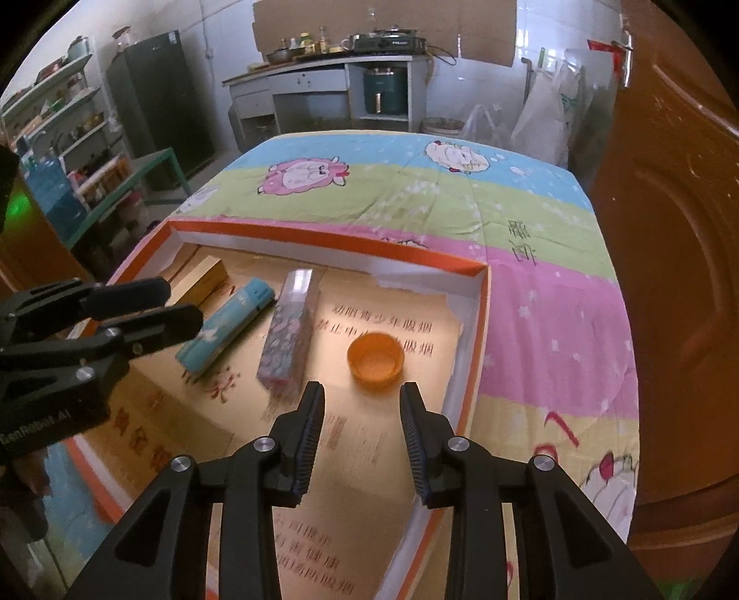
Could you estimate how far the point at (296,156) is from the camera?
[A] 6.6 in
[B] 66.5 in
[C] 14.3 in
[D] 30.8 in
[C]

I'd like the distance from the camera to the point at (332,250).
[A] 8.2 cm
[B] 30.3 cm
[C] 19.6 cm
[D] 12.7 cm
[C]

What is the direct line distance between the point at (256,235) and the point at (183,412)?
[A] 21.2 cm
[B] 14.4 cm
[B]

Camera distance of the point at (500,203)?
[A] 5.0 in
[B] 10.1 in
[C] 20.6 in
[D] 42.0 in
[B]

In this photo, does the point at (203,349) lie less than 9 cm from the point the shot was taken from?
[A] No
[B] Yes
[A]

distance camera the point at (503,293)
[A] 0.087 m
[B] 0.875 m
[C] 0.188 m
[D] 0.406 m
[C]

